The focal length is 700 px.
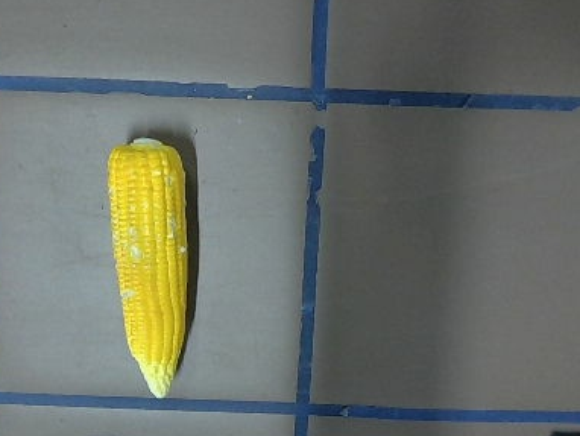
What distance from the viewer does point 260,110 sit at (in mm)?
487

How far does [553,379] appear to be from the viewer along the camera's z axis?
0.542 meters

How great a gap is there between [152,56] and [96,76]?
4.2cm

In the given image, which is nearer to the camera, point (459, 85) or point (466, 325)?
point (459, 85)

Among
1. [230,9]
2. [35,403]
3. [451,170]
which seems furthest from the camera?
[35,403]

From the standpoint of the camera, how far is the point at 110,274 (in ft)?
1.697

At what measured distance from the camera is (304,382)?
0.541 meters

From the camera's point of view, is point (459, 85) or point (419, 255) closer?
point (459, 85)

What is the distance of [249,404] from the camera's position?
21.46 inches

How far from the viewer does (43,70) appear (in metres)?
0.477

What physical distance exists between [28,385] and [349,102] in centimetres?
32.4

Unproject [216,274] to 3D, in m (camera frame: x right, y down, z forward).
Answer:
(-0.054, 0.041, 0.518)

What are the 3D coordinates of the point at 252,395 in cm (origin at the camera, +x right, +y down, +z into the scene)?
(-2.9, 13.6, 54.3)

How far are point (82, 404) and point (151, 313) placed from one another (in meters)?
0.114

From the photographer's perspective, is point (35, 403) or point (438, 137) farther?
point (35, 403)

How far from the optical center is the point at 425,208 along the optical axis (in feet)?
1.662

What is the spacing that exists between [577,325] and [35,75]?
43.2cm

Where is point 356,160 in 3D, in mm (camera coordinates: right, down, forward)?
(47, -41, 497)

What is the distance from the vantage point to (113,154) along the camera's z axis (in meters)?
0.467

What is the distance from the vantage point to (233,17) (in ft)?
1.543

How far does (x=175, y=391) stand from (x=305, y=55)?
0.889 ft

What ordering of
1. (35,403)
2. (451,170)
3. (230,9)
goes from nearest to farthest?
(230,9)
(451,170)
(35,403)
